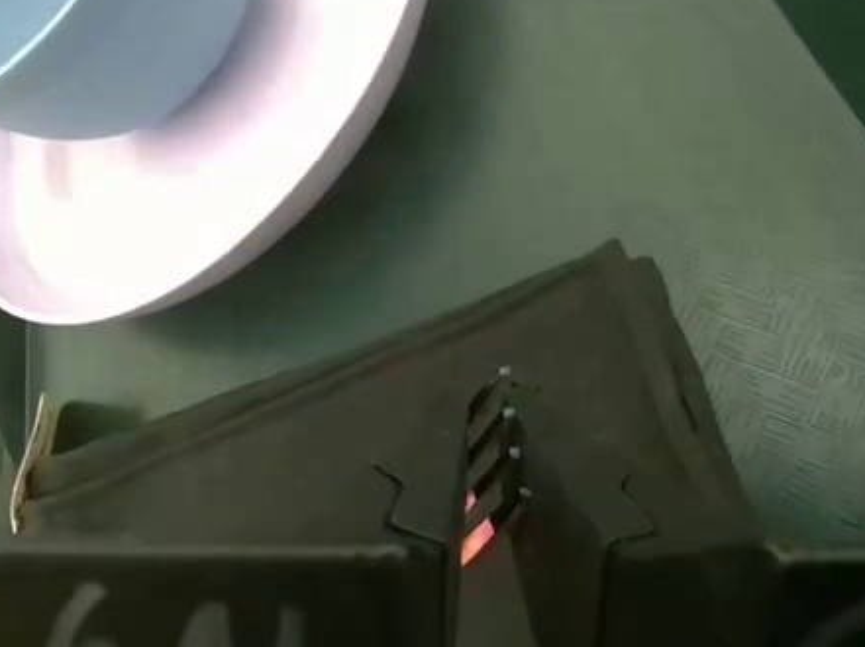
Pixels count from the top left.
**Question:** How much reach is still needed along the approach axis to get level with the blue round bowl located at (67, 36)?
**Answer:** 10.4 centimetres.

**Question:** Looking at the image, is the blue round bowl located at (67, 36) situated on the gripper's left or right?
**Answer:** Easy: left.

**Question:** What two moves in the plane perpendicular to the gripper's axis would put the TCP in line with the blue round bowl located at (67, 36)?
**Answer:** It's 11.4 centimetres left and 6.2 centimetres up in the gripper's frame.

